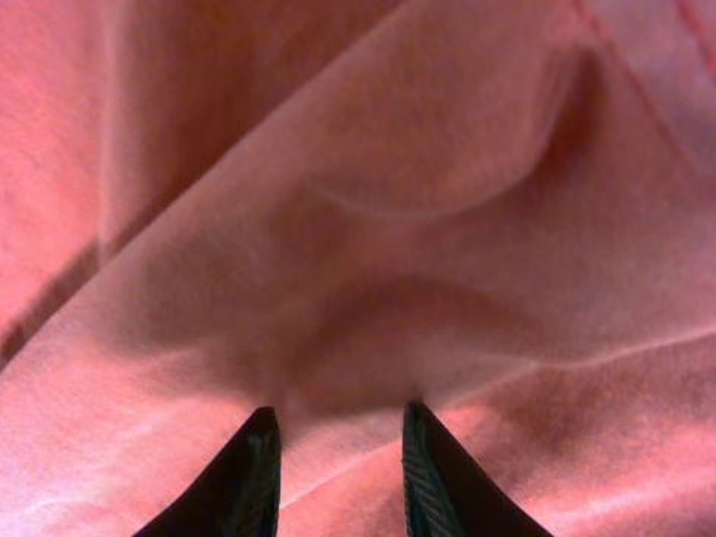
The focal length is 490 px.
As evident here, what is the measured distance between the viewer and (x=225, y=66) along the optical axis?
0.093 meters

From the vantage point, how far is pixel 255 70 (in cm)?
9.3

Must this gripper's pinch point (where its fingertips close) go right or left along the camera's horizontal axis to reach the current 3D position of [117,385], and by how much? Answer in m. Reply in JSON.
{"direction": "left", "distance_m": 0.051}

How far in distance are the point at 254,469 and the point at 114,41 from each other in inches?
3.45

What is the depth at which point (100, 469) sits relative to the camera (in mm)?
121

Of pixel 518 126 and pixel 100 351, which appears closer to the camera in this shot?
pixel 518 126

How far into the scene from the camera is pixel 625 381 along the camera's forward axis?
96mm

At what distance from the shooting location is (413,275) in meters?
0.091

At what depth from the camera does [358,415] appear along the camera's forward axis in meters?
0.102

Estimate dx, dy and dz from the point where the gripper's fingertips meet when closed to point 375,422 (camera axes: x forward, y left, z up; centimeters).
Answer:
(0.7, -0.8, 0.2)

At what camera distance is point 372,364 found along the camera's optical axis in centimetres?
9.7

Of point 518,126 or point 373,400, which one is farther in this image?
point 373,400

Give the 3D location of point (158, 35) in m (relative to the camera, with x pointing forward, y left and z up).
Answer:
(0.094, 0.040, 0.046)

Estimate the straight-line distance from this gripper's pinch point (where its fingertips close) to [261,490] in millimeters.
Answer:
22

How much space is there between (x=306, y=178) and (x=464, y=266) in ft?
0.108

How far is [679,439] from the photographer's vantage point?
0.324 feet

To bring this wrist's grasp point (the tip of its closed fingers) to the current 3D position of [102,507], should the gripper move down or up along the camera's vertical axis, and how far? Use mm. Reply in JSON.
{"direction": "down", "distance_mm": 32}

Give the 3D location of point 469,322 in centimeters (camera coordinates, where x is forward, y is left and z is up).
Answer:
(9.1, -2.1, -1.0)

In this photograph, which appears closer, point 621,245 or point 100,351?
point 621,245

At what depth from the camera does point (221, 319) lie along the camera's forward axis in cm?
10.0

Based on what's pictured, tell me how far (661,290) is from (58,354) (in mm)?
125

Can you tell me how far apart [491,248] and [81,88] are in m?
0.091

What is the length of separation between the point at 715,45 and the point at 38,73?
0.128 m

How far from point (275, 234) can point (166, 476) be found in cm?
7.4

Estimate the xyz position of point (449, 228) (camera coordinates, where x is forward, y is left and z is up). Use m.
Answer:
(0.087, -0.016, 0.007)
